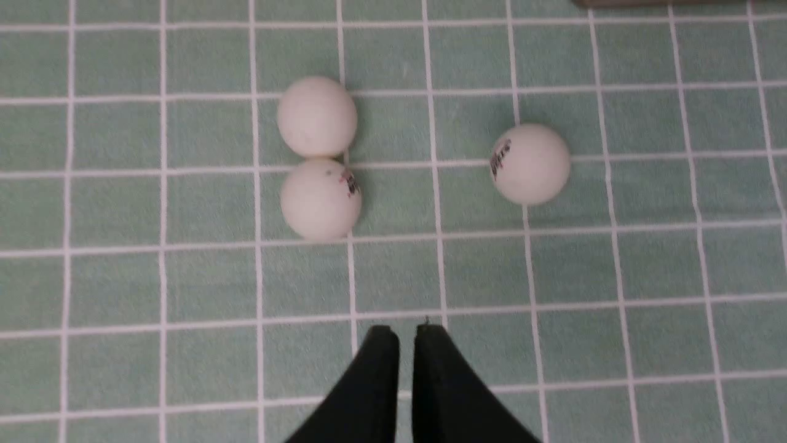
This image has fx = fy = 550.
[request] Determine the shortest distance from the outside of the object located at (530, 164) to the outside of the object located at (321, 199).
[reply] approximately 0.066 meters
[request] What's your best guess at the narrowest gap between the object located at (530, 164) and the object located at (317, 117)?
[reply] approximately 0.069 meters
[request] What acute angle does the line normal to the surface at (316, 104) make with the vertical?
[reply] approximately 4 degrees
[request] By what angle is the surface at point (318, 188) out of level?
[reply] approximately 7 degrees
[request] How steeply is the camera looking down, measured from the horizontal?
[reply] approximately 80 degrees
